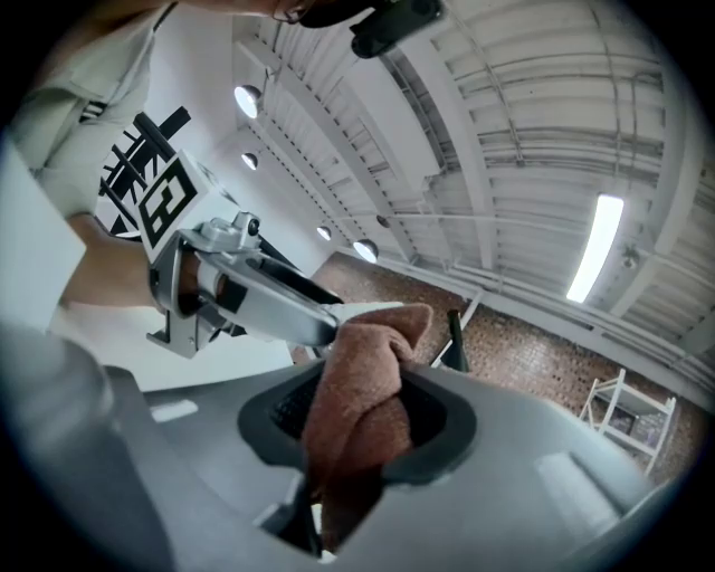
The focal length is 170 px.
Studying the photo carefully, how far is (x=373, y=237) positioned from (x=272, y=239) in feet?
11.12

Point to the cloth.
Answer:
(360, 402)

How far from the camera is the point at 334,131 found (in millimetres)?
2205

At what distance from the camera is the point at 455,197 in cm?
197.8

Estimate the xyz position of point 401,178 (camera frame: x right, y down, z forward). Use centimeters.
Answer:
(58.6, -140.4, 211.8)

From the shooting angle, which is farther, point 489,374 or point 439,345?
point 439,345

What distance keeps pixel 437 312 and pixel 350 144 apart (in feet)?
10.77

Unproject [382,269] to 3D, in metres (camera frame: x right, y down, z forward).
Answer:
(0.608, -0.232, 4.420)

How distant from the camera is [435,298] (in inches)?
118.16

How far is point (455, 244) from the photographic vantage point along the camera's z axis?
2692mm

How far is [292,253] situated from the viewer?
570.9 cm

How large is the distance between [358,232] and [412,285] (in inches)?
103.97

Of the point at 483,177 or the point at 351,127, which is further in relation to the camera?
the point at 351,127

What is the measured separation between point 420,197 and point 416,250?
1.54m

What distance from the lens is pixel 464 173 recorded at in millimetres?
1389

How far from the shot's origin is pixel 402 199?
2821 millimetres

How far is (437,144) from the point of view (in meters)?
1.45

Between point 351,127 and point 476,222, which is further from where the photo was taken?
point 351,127
